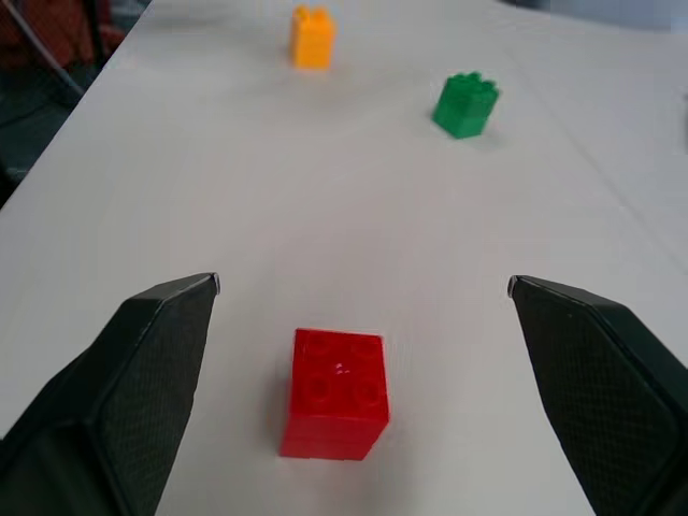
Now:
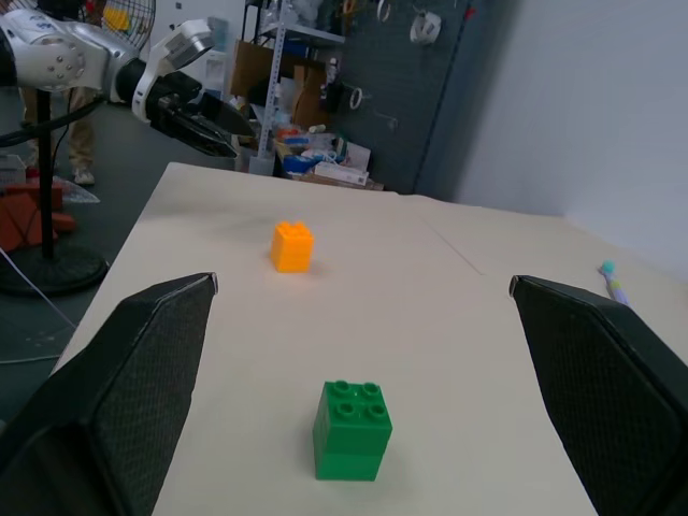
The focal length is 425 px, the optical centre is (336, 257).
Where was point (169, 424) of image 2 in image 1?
on the gripper
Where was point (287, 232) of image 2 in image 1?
[305, 20]
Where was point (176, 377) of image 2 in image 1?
on the gripper
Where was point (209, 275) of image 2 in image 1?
on the gripper
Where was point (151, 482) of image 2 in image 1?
on the gripper
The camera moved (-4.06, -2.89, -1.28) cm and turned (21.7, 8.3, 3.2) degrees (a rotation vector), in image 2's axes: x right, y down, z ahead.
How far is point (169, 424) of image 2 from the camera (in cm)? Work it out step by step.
Match in image 1: it moves with the camera, so can't triangulate
Depth by eye ≈ 7.3 cm
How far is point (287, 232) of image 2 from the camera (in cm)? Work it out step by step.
Match in image 1: (305, 20)
Lens distortion: small
With the camera's turn undone = (305, 20) rotated by (-21.7, -8.3, -3.2) degrees = (241, 202)
Parallax in x = 241 - 287 = -46 px
Pixels from centre = 241 - 336 = -95 px
Depth = (focal length * move right - pixels from centre * move ahead) / parallax = (425 * (-4.06) - (-95) * (-1.28)) / (-46) = (-1725.5 - 121.6) / (-46) = -1847.1 / (-46) = 40.2 cm
